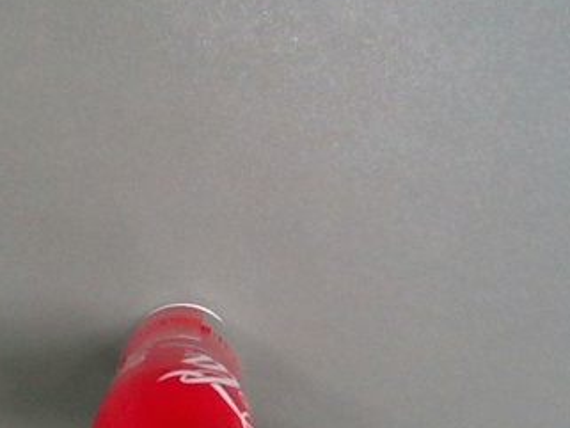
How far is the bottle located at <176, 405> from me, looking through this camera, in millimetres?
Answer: 170
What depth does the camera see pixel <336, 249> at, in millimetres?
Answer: 301
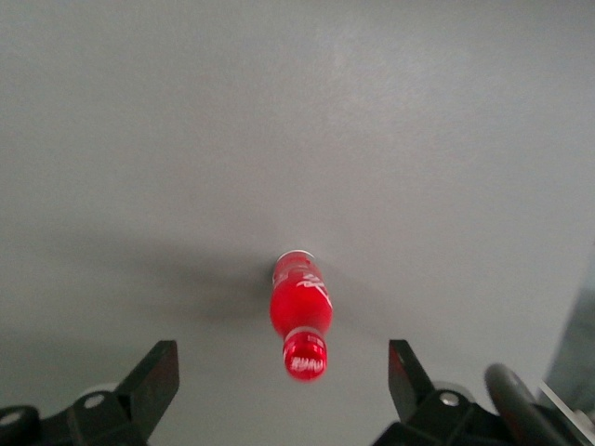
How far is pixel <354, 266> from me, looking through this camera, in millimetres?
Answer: 386
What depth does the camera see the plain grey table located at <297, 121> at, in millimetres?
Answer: 350
